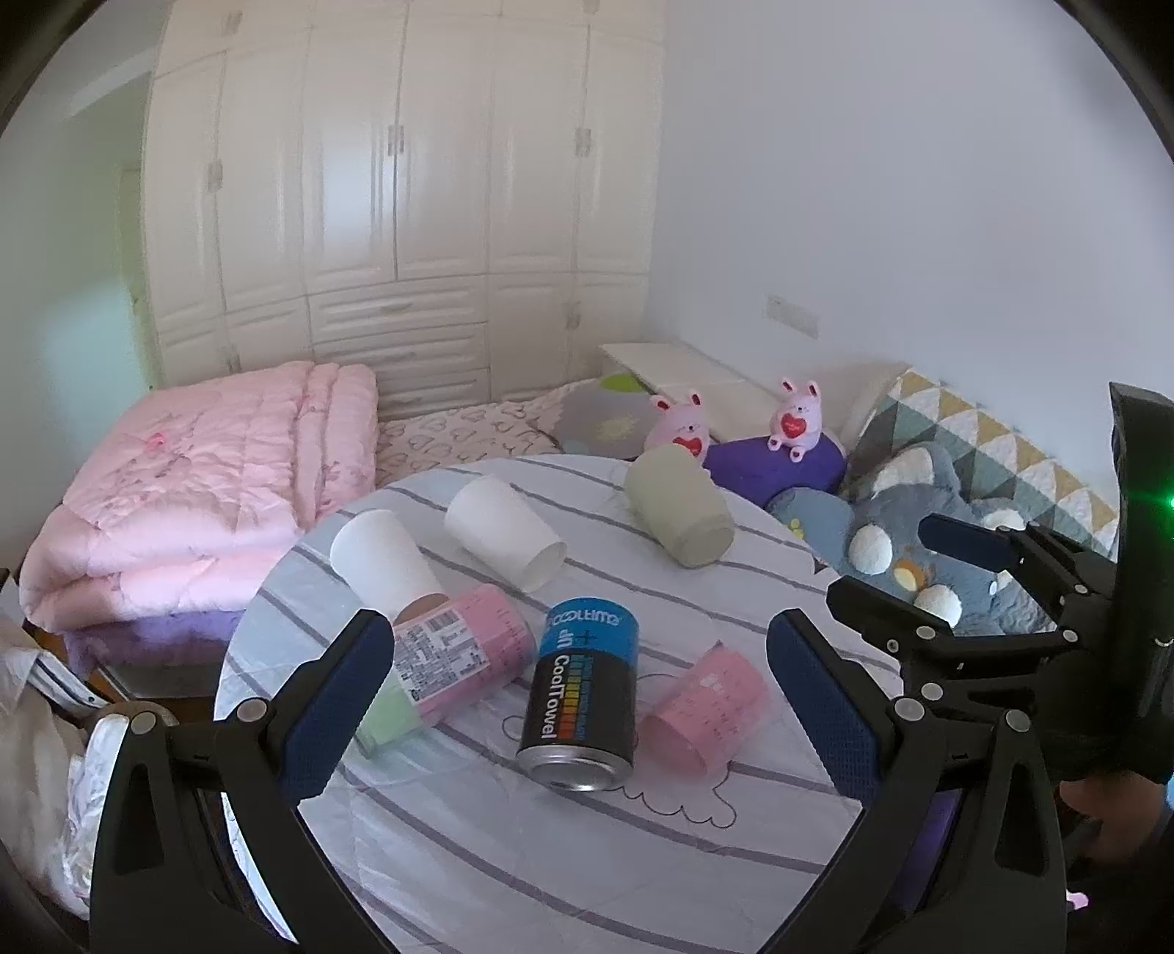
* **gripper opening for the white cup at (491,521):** 6 centimetres
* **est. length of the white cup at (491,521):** 10 centimetres
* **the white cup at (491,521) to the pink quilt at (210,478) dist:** 80 centimetres
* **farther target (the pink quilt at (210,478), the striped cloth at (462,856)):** The pink quilt
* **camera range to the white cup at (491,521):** 35 centimetres
